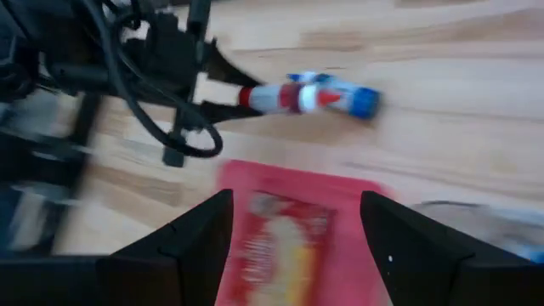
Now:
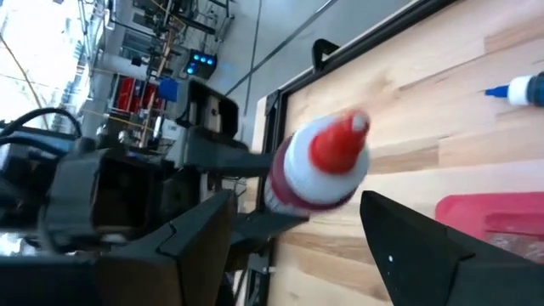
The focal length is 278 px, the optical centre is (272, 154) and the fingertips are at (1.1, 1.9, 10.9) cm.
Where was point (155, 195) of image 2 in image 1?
out of view
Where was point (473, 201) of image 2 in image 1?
[250, 167]
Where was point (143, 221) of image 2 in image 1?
out of view
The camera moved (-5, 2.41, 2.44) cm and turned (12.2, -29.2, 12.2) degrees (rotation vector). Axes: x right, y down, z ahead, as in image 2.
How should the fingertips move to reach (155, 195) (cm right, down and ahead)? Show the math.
In image 1: out of view, so can't triangulate
Depth: about 19.1 cm
Right of the camera = (x - centre x) * depth / focal length = (155 - 272) * 19.1 / 278 = -8.0 cm
Down from the camera = (y - centre y) * depth / focal length = (195 - 154) * 19.1 / 278 = 2.8 cm
From the fingertips = (right, down, depth) - fingertips = (-8.0, 2.8, 19.1) - (1.1, 1.9, 10.9) = (-9.1, 0.9, 8.2) cm
Between the fingers? no
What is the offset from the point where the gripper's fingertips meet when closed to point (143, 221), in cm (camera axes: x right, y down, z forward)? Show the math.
In image 1: out of view, so can't triangulate
Depth: about 18.5 cm
Right of the camera = (x - centre x) * depth / focal length = (143 - 272) * 18.5 / 278 = -8.6 cm
Down from the camera = (y - centre y) * depth / focal length = (221 - 154) * 18.5 / 278 = 4.5 cm
From the fingertips = (right, down, depth) - fingertips = (-8.6, 4.5, 18.5) - (1.1, 1.9, 10.9) = (-9.7, 2.6, 7.6) cm
Between the fingers? no
